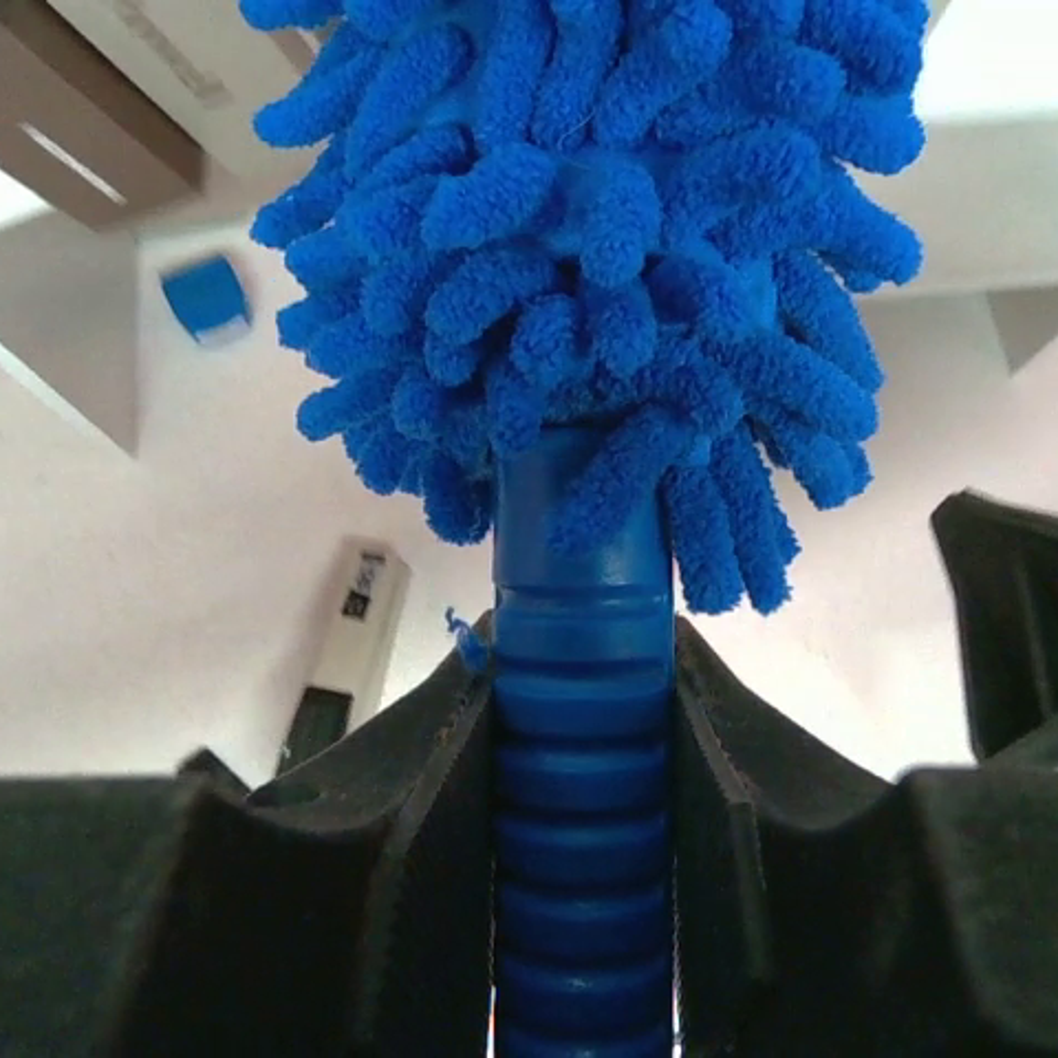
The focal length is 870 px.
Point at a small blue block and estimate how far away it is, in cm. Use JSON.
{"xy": [203, 292], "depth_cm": 52.1}
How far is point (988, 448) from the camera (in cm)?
55.2
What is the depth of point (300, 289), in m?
0.546
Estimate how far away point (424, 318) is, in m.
0.102
